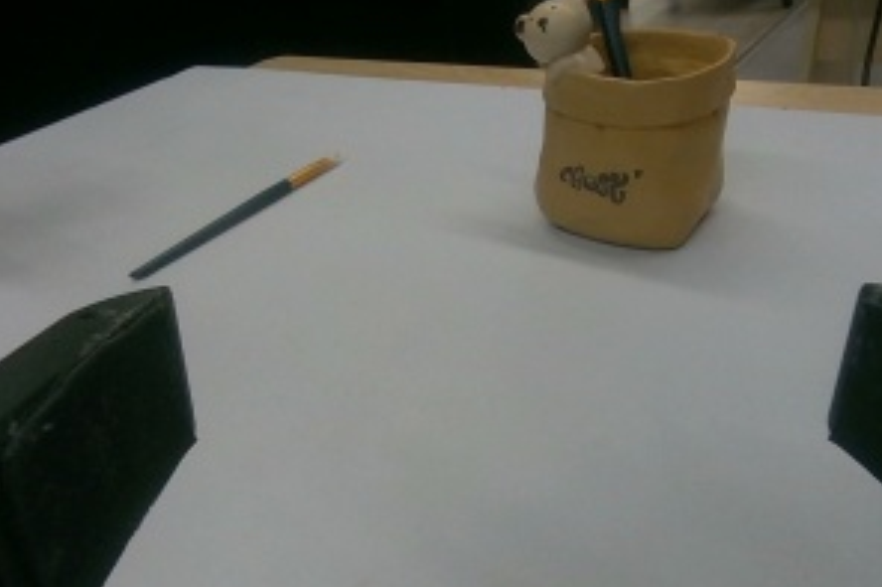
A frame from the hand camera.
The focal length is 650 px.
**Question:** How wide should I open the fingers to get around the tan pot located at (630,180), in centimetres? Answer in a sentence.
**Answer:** I'd estimate 7.5 centimeters.

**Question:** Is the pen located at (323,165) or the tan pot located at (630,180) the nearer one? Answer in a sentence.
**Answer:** The tan pot is the nearer one.

